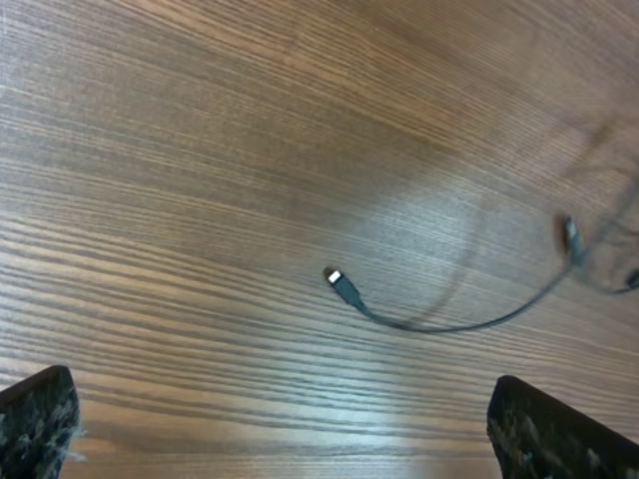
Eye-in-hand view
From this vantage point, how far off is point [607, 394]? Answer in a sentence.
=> The estimated depth of point [607, 394] from the camera is 50.5 centimetres.
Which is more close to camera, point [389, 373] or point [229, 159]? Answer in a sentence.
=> Of point [389, 373] and point [229, 159], the lower depth value goes to point [229, 159].
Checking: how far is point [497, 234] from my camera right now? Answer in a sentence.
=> In this image, the depth of point [497, 234] is roughly 36.2 centimetres.
